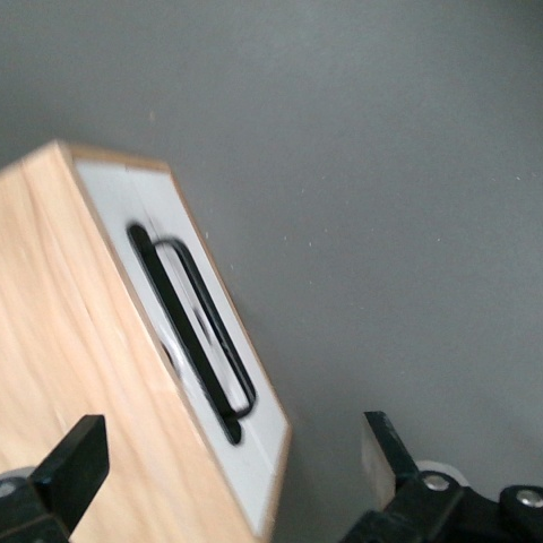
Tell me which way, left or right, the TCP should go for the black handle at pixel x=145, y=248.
left
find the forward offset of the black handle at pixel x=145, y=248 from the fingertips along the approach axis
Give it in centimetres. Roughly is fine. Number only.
20
